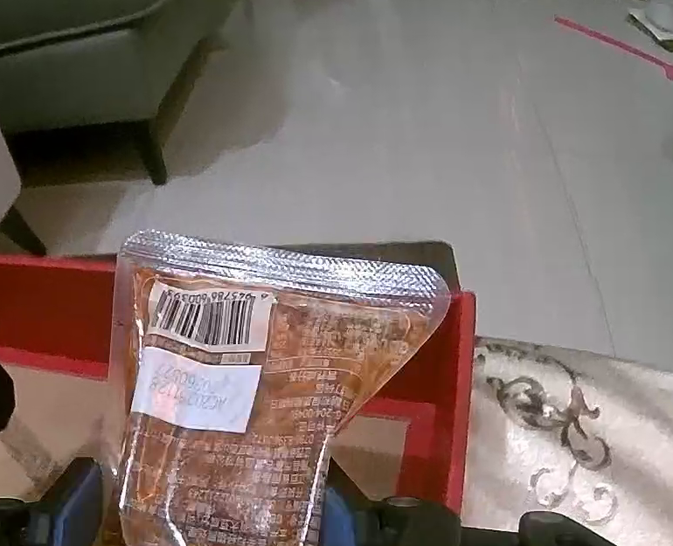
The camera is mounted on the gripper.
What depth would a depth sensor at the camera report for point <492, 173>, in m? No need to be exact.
0.90
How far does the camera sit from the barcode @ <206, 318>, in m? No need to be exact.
0.15
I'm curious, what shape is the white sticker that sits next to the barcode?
It is roughly rectangular.
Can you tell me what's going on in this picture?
A gripper is holding a shiny, upside-down packet of orange-brown food over a red-edged box, with a patterned cloth beside it and a pale floor and grey furniture in the background.
